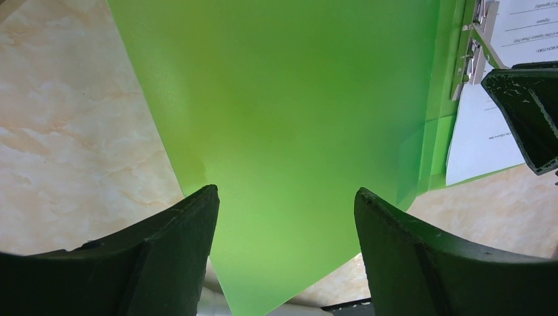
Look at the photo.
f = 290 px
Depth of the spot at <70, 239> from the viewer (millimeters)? Approximately 238 mm
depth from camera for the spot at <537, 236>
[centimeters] Approximately 45.9 cm
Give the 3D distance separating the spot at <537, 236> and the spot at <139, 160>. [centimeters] Approximately 59.3 cm
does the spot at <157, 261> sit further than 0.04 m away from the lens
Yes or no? Yes
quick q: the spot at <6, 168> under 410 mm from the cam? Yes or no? Yes
